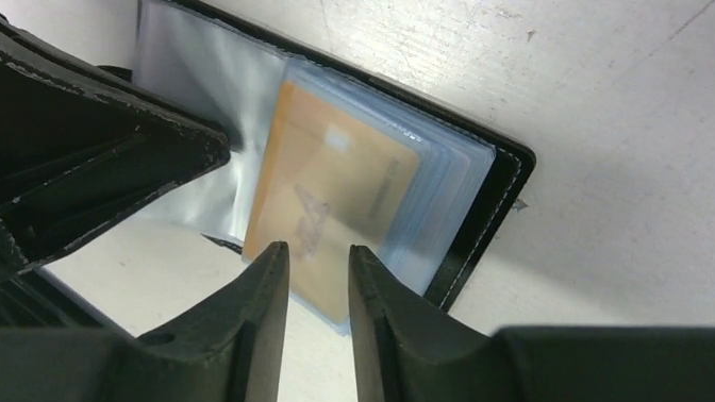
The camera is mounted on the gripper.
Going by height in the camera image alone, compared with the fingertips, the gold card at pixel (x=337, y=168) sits higher.
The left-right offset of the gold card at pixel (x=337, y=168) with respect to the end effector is 7 millimeters to the right.
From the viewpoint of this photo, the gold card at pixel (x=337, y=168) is 159 millimeters away.
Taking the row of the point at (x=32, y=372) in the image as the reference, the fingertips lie above it.
